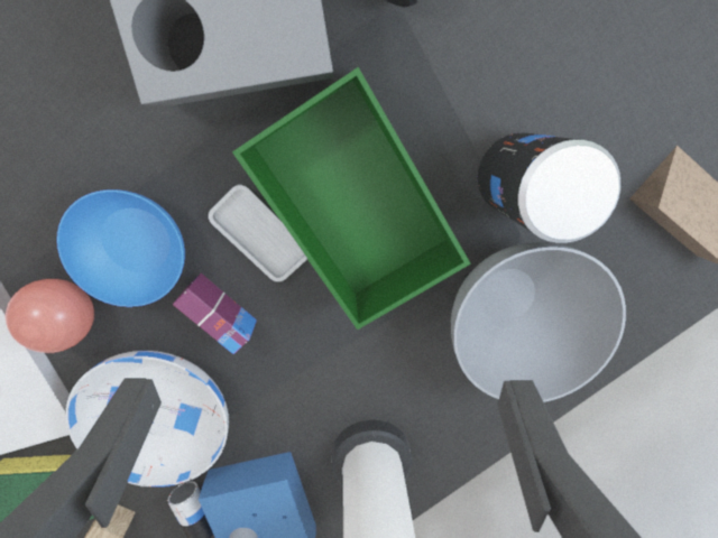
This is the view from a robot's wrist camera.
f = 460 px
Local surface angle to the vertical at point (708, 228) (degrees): 55 degrees
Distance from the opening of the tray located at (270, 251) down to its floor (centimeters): 0.8 centimetres
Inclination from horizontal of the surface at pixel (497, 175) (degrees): 90 degrees
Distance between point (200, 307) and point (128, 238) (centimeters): 9.7 centimetres
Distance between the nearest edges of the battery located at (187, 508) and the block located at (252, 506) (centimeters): 0.9 centimetres
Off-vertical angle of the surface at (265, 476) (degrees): 0 degrees
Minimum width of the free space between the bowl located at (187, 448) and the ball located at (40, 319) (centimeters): 2.7 centimetres
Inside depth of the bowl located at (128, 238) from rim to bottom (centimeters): 3.1 centimetres
